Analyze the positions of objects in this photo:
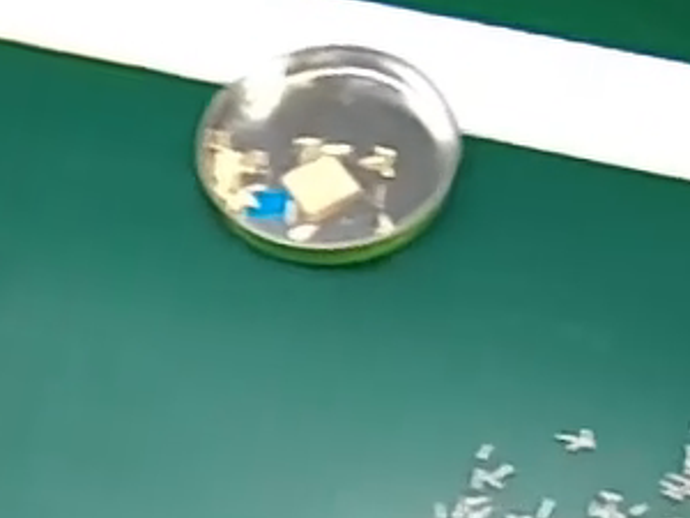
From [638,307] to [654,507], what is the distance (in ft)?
0.179

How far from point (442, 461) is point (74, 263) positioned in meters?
0.108

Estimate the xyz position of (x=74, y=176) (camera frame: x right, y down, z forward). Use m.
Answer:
(-0.071, -0.022, 0.364)

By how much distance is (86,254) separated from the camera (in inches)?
13.82

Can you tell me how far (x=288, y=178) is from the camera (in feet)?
1.175

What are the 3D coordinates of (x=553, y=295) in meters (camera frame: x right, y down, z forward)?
(0.053, 0.009, 0.338)

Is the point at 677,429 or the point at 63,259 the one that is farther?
the point at 63,259

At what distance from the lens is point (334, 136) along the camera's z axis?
0.363m

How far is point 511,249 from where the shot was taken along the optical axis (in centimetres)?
34.6

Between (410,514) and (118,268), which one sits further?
(118,268)

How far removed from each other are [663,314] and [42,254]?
6.22 inches

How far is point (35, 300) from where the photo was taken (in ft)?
1.133

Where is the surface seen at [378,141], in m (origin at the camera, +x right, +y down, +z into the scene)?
(0.009, -0.032, 0.363)

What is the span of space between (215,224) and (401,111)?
60mm

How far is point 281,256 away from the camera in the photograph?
351 millimetres

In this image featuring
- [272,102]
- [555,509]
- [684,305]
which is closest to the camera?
[555,509]

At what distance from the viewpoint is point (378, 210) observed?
35.2 cm

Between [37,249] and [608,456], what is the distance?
0.500ft

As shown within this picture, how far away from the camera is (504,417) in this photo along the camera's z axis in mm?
320

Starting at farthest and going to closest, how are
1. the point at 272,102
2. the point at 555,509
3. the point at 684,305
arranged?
the point at 272,102 > the point at 684,305 > the point at 555,509

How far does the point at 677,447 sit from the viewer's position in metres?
0.311

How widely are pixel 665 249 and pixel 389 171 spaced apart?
7.6cm

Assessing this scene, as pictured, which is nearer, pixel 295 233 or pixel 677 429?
pixel 677 429
